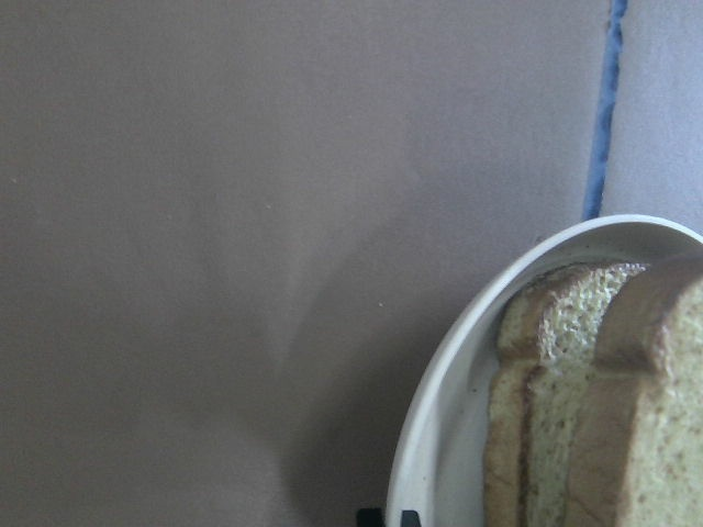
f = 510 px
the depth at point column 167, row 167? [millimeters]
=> 155 mm
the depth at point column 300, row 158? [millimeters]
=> 170 mm
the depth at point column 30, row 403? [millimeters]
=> 144 mm
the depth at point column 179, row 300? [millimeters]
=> 158 mm
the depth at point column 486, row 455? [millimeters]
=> 173 mm
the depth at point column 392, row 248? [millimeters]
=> 185 mm
